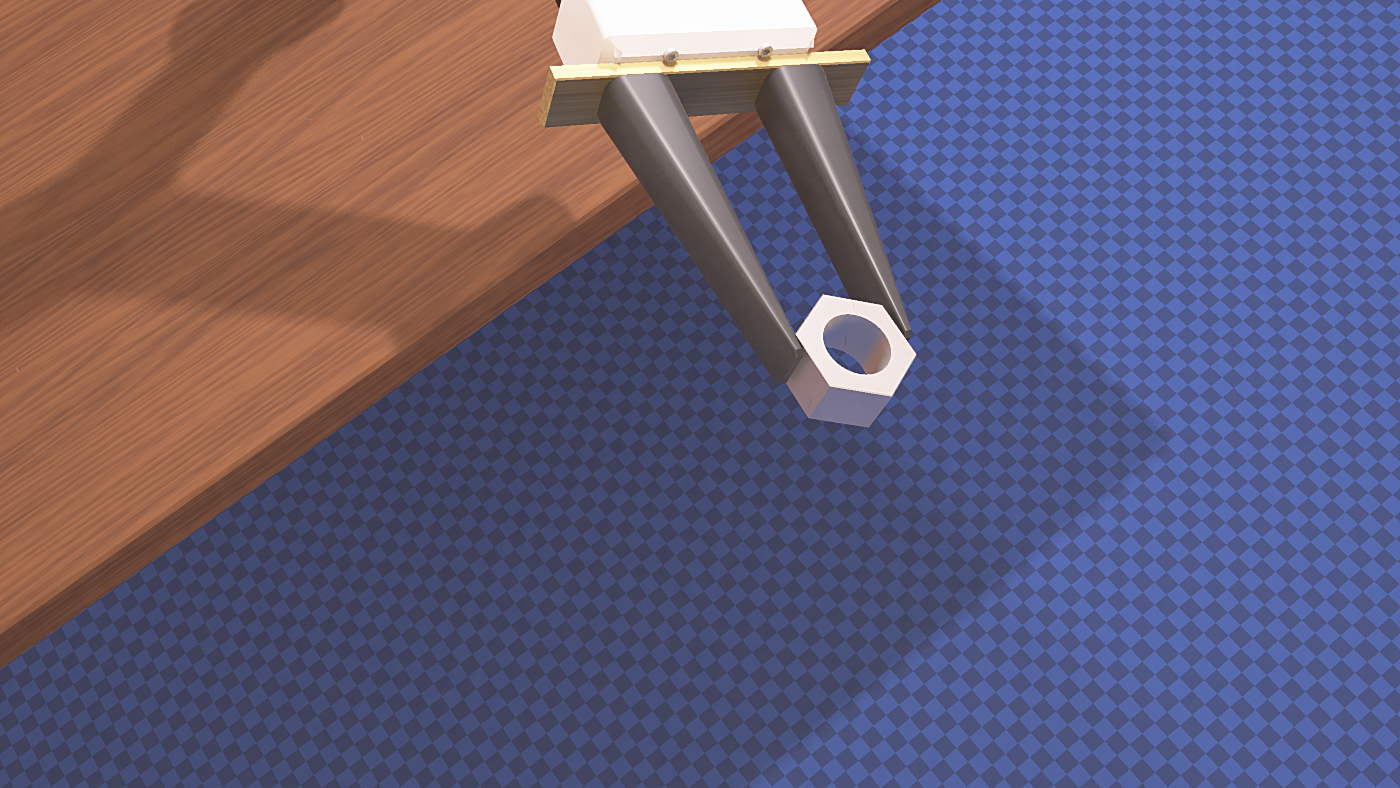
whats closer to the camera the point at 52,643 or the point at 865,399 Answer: point at 865,399
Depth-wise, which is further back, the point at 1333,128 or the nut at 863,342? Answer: point at 1333,128
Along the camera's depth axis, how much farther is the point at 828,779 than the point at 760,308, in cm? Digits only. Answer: 76.5
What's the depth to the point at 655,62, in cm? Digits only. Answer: 39.1
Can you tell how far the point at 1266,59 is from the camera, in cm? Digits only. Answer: 136.2
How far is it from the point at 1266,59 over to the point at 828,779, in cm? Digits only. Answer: 90.0
